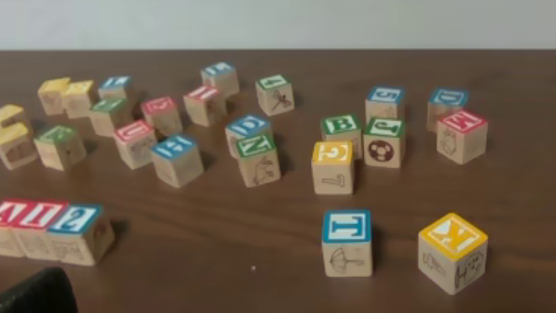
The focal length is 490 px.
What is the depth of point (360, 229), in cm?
30.7
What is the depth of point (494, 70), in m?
0.543
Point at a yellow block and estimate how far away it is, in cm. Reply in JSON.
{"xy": [452, 235], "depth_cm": 29.5}
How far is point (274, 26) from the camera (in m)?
0.644
